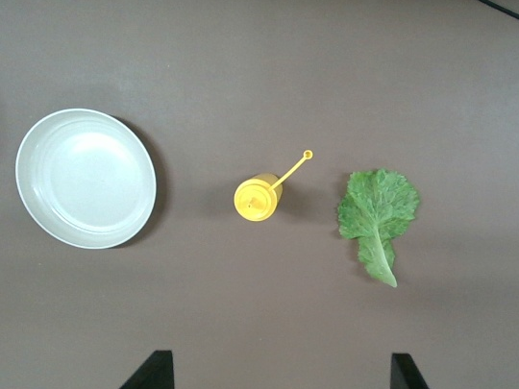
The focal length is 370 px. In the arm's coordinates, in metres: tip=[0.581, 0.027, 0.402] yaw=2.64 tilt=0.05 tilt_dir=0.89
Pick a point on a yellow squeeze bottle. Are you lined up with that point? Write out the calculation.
Yellow squeeze bottle: pixel (259, 193)
Going straight down, the gripper lands at: (302, 221)
Gap right in the picture ≈ -0.043 m
Gap up in the picture ≈ 0.055 m
Picture right, in the arm's axes = (cos(yaw), sin(yaw)) = (cos(2.64), sin(2.64)) = (-0.877, 0.481)
Picture up, in the arm's axes = (-sin(yaw), cos(yaw)) = (-0.481, -0.877)
Move = gap right * picture right + gap up * picture up = -0.043 * (-0.877, 0.481) + 0.055 * (-0.481, -0.877) = (0.011, -0.069) m
New position = tip + move = (0.581, 0.027) + (0.011, -0.069) = (0.592, -0.042) m
Length of the move = sqrt(0.011^2 + (-0.069)^2) = 0.070 m
Lined up (within 0.02 m)? 0.070 >= 0.02, so no
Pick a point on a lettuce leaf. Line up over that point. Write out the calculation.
Lettuce leaf: pixel (379, 205)
Going straight down, the gripper lands at: (302, 221)
Gap right in the picture ≈ 0.111 m
Gap up in the picture ≈ 0.027 m
Picture right, in the arm's axes = (cos(yaw), sin(yaw)) = (cos(2.64), sin(2.64)) = (-0.877, 0.481)
Picture up, in the arm's axes = (-sin(yaw), cos(yaw)) = (-0.481, -0.877)
Move = gap right * picture right + gap up * picture up = 0.111 * (-0.877, 0.481) + 0.027 * (-0.481, -0.877) = (-0.110, 0.030) m
New position = tip + move = (0.581, 0.027) + (-0.110, 0.030) = (0.471, 0.057) m
Length of the move = sqrt((-0.110)^2 + 0.030^2) = 0.114 m
Already lined up (within 0.02 m)? 0.114 >= 0.02, so no
